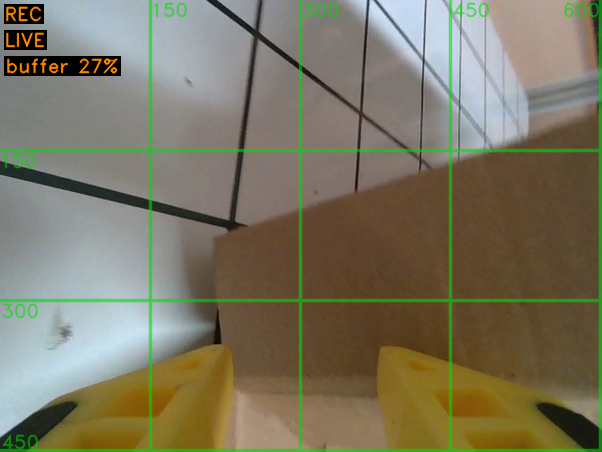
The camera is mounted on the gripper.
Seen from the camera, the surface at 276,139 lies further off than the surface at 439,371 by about 122 mm.
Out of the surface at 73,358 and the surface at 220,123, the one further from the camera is the surface at 220,123.
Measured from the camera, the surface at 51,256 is 117 mm away.
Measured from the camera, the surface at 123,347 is 132 mm away.
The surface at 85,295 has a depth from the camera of 124 mm.
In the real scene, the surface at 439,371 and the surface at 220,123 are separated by 138 mm, point to point.
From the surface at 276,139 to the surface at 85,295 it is 117 mm.
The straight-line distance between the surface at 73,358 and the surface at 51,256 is 34 mm.
